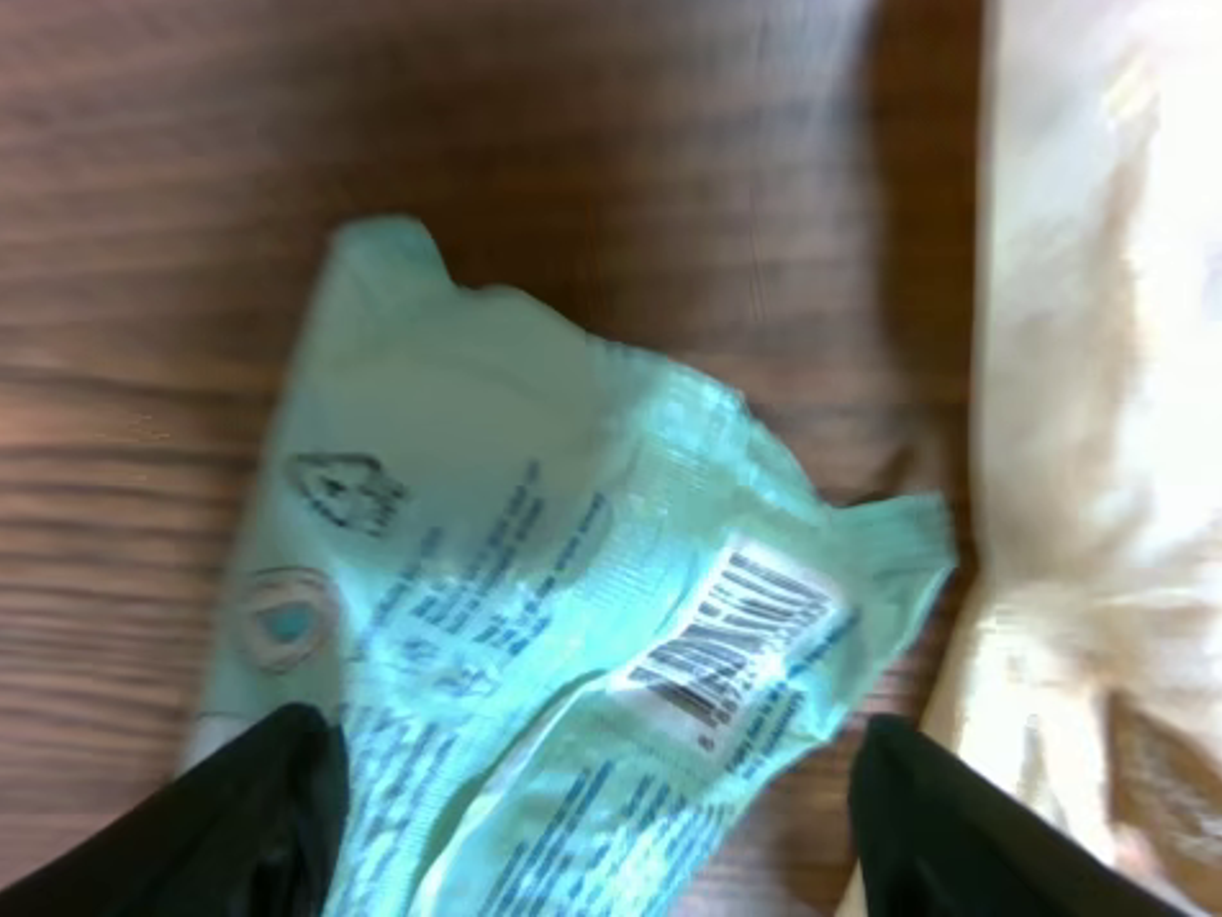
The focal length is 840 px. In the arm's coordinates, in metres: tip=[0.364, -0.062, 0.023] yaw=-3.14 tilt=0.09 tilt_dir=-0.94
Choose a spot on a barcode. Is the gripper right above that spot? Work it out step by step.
Barcode: at (766, 599)
Going straight down, the gripper lands at: (585, 695)
Gap right in the picture: about 0.022 m
Gap up in the picture: about 0.012 m
Picture right, in the arm's axes = (cos(yaw), sin(yaw)) = (cos(-3.14), sin(-3.14)) = (-1.000, -0.002)
Picture up, in the arm's axes = (-sin(yaw), cos(yaw)) = (0.002, -1.000)
Move = gap right * picture right + gap up * picture up = 0.022 * (-1.000, -0.002) + 0.012 * (0.002, -1.000) = (-0.022, -0.012) m
New position = tip + move = (0.364, -0.062) + (-0.022, -0.012) = (0.342, -0.074) m
Length of the move = sqrt((-0.022)^2 + (-0.012)^2) = 0.025 m
Lined up (within 0.02 m)? 0.025 >= 0.02, so no
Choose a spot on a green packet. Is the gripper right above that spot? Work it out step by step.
Green packet: at (553, 581)
Going straight down, the gripper lands at: (585, 695)
Gap right in the picture: about -0.004 m
Gap up in the picture: about 0.017 m
Picture right, in the arm's axes = (cos(yaw), sin(yaw)) = (cos(-3.14), sin(-3.14)) = (-1.000, -0.002)
Picture up, in the arm's axes = (-sin(yaw), cos(yaw)) = (0.002, -1.000)
Move = gap right * picture right + gap up * picture up = -0.004 * (-1.000, -0.002) + 0.017 * (0.002, -1.000) = (0.004, -0.017) m
New position = tip + move = (0.364, -0.062) + (0.004, -0.017) = (0.368, -0.079) m
Length of the move = sqrt(0.004^2 + (-0.017)^2) = 0.017 m
Lined up (within 0.02 m)? 0.017 < 0.02, so yes
